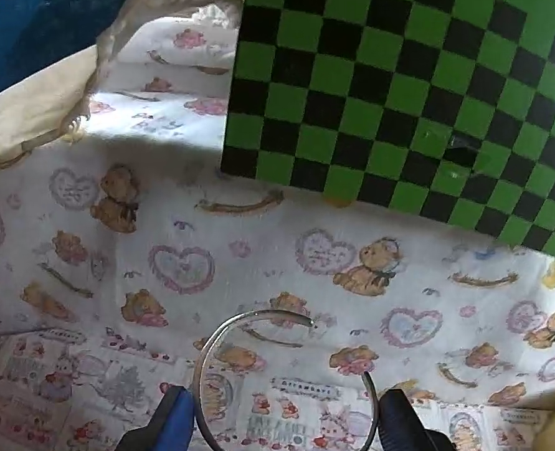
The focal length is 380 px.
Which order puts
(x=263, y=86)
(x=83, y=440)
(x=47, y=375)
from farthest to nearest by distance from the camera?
(x=47, y=375) > (x=83, y=440) > (x=263, y=86)

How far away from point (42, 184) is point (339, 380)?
213 mm

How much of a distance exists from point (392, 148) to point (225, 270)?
4.14 inches

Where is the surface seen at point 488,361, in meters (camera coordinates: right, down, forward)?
(0.139, 0.084, 0.211)

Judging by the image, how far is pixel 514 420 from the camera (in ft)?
0.718

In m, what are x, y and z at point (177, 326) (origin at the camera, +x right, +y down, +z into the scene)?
(-0.060, 0.059, 0.218)

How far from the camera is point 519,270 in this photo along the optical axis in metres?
0.174

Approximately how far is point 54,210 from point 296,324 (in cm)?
15.0

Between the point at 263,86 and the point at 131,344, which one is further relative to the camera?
the point at 131,344

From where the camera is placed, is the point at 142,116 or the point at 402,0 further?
the point at 142,116

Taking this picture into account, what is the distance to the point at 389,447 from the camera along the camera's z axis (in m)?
0.096

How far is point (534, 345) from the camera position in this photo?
0.198 m

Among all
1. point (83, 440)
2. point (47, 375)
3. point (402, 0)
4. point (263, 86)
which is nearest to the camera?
point (402, 0)

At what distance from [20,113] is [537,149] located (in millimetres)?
226

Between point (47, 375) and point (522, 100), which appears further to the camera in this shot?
point (47, 375)

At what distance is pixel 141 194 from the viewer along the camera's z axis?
0.177 metres

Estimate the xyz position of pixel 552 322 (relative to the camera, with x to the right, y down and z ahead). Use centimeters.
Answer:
(17.3, 5.2, 18.8)

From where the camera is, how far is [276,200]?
0.173 m

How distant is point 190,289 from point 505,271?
17.1cm

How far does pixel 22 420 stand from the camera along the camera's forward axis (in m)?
0.167

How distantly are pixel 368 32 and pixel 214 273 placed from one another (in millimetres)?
137

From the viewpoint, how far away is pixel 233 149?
0.140 metres

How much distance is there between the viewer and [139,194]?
0.581ft
